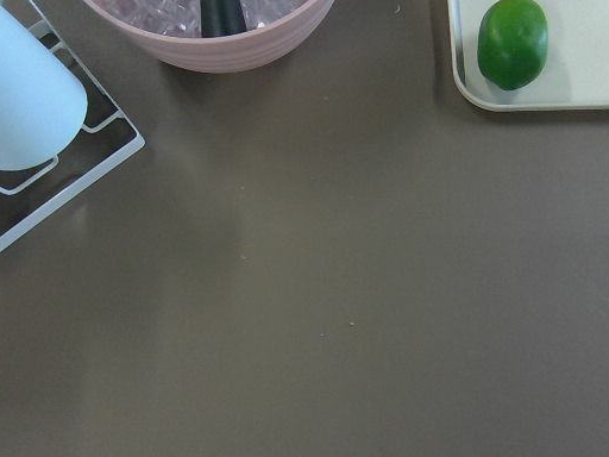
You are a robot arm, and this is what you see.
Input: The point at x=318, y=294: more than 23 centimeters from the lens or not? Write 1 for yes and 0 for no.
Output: 1
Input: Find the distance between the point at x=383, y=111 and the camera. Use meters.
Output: Roughly 0.424 meters from the viewpoint.
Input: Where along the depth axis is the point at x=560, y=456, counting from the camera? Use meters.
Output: Its depth is about 0.352 meters.
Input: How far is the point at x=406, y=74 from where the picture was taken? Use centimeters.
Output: Around 43.1 centimeters.
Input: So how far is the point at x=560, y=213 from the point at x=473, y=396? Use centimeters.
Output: The distance is about 14.7 centimeters.
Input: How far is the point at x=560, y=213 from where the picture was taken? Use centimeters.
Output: That's 39.6 centimeters.
